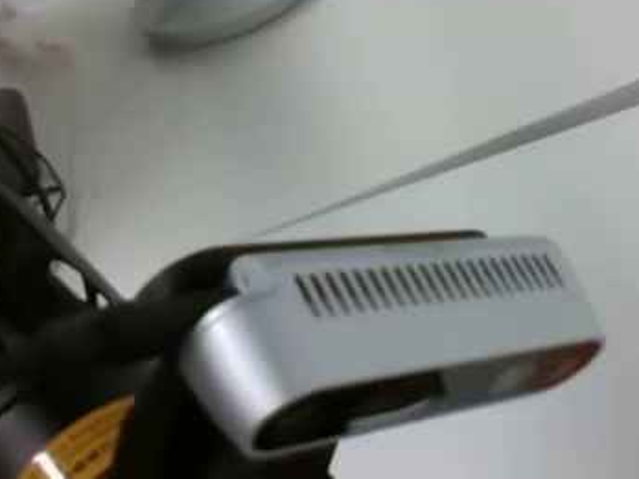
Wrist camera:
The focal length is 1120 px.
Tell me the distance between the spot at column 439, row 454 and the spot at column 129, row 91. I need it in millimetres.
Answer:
589 mm
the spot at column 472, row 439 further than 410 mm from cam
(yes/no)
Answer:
yes
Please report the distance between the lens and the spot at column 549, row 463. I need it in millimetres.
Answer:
513 mm
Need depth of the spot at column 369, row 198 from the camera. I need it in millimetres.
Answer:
752 mm
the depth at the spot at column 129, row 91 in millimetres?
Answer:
1025 mm
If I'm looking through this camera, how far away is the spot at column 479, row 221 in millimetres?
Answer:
681 mm
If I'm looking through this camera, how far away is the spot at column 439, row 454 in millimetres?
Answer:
538 mm
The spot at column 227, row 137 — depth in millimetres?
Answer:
894 mm
